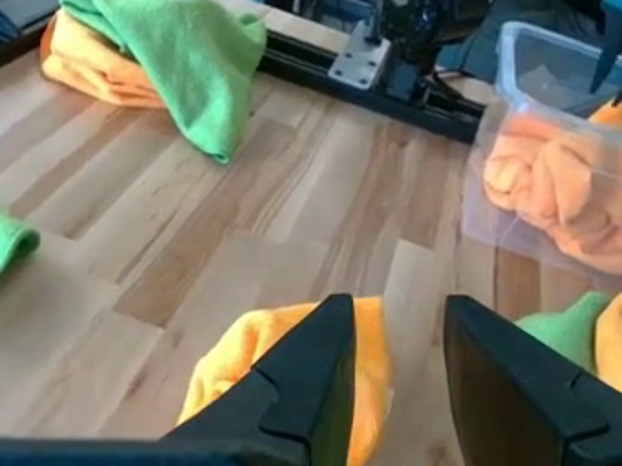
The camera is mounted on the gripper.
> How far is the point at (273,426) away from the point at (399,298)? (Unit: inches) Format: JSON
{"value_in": 16.2}
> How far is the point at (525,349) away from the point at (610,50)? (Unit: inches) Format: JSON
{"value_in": 18.8}
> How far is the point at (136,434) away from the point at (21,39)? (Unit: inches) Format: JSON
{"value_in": 17.2}
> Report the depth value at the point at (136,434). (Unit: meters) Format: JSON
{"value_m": 0.343}
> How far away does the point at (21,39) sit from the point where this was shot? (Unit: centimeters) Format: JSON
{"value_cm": 59.5}
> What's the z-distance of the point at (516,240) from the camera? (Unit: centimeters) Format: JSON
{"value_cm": 53.8}
